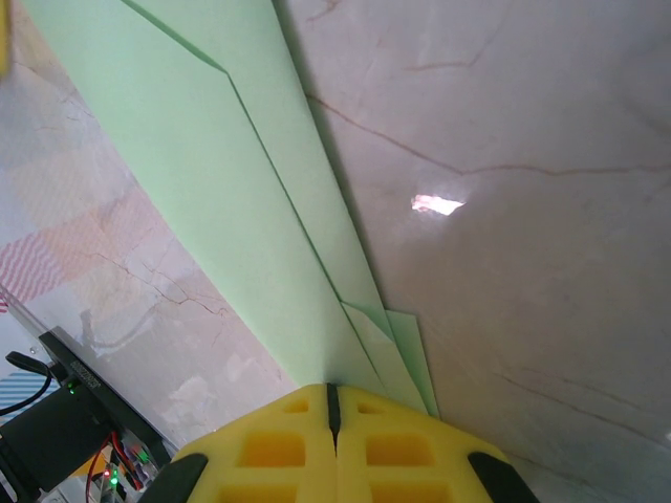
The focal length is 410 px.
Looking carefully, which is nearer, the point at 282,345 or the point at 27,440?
the point at 282,345

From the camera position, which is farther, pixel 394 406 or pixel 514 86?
pixel 394 406

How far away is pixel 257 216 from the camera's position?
0.078 meters

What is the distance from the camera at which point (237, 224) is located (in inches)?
3.28

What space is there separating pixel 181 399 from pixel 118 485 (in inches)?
10.22

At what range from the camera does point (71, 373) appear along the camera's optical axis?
347 mm

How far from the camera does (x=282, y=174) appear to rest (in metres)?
0.068

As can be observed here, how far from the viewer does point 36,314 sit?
1.291 feet

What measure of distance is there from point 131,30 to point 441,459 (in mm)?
90

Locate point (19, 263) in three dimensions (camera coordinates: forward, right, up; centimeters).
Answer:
(30.3, -23.1, -0.8)

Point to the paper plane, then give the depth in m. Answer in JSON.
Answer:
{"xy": [211, 157], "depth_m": 0.078}

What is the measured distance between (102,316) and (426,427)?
196mm

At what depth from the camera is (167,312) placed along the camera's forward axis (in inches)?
5.62

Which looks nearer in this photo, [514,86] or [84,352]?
[514,86]

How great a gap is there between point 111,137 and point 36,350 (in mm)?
492

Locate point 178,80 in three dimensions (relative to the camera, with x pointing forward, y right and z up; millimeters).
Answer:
(73, -27, 31)

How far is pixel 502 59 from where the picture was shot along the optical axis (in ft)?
0.134

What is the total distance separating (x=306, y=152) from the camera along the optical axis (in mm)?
62
